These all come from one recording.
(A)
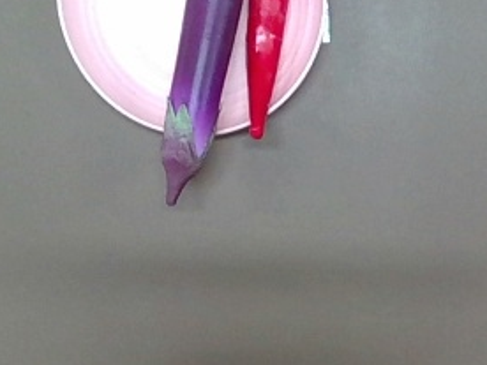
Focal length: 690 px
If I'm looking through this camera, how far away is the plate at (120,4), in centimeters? approximately 55.3 centimeters
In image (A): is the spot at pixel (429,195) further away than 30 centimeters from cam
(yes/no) yes
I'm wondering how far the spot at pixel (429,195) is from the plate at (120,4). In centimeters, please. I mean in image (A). approximately 28.2 centimeters
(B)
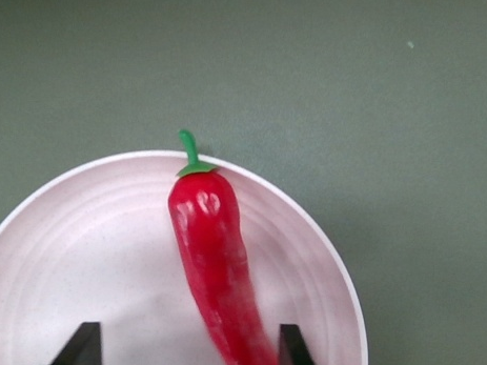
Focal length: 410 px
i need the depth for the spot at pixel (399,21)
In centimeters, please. approximately 23.3 centimeters
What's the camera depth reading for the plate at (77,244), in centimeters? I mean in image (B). approximately 20.8 centimeters
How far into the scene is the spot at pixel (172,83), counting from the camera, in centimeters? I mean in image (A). approximately 51.1 centimeters
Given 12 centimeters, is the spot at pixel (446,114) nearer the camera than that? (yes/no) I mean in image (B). no
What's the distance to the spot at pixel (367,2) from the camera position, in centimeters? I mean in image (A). approximately 54.3 centimeters
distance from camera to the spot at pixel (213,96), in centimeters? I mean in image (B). approximately 22.5 centimeters
